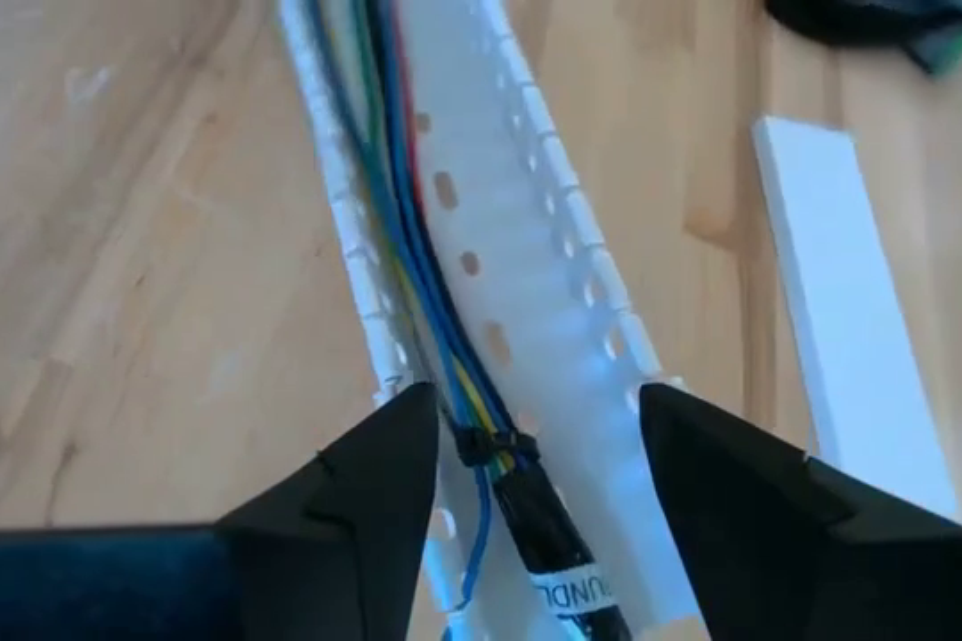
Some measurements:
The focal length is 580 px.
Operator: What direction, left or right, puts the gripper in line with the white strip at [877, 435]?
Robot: Going by the photo, right.
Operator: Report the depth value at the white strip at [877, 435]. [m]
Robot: About 0.216 m from the camera.
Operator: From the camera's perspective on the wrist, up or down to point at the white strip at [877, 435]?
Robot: Shift down, then it points at the white strip at [877, 435].
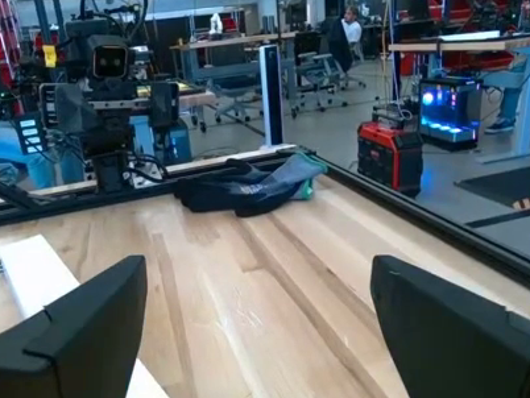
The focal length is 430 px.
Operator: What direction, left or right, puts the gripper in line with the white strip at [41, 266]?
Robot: Going by the photo, left.
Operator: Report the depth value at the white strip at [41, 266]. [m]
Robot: About 0.460 m from the camera.
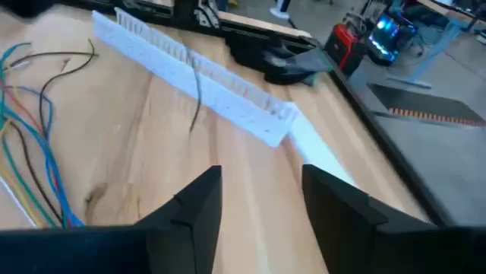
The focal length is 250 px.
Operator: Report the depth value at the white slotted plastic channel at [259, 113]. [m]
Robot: About 0.357 m from the camera.
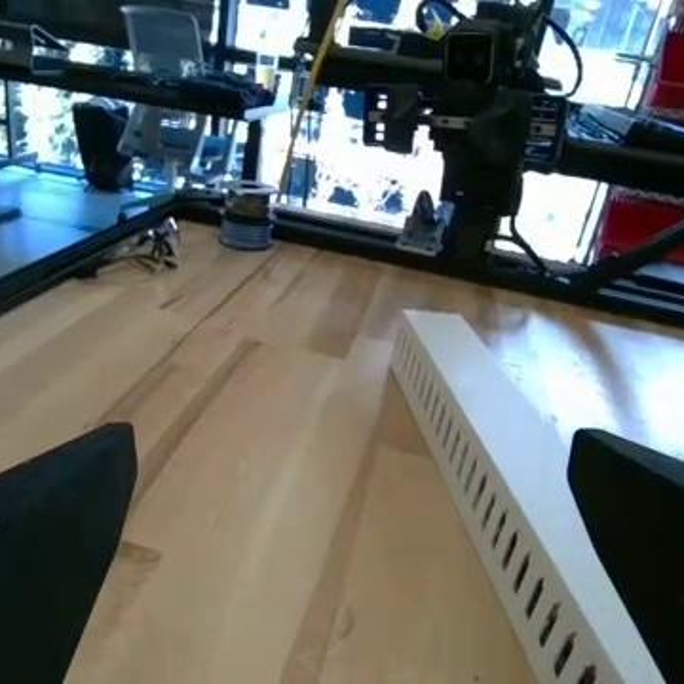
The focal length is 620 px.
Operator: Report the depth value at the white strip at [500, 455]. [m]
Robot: About 0.331 m from the camera.
